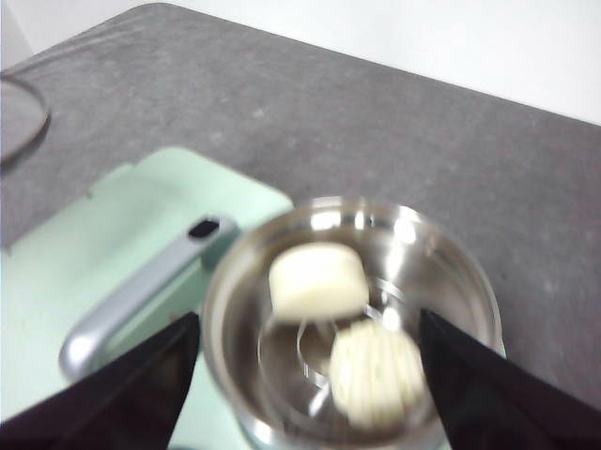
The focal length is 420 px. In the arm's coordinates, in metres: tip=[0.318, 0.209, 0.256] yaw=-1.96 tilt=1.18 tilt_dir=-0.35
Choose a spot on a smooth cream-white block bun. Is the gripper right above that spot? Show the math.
Smooth cream-white block bun: pixel (317, 283)
Spot straight below the gripper: (328, 442)
Offset right in the image ~ -0.004 m
Offset up in the image ~ 0.088 m
Image right, in the arm's axes = (cos(yaw), sin(yaw)) = (cos(-1.96), sin(-1.96)) = (-0.379, -0.925)
Image up, in the arm's axes = (-sin(yaw), cos(yaw)) = (0.925, -0.379)
Move = offset right * image right + offset up * image up = -0.004 * (-0.379, -0.925) + 0.088 * (0.925, -0.379) = (0.083, -0.030) m
Goal = tip + move = (0.318, 0.209) + (0.083, -0.030) = (0.401, 0.179) m
Length of the move = sqrt(0.083**2 + (-0.030)**2) = 0.088 m
Lined up (within 0.02 m)? 0.088 >= 0.02, so no
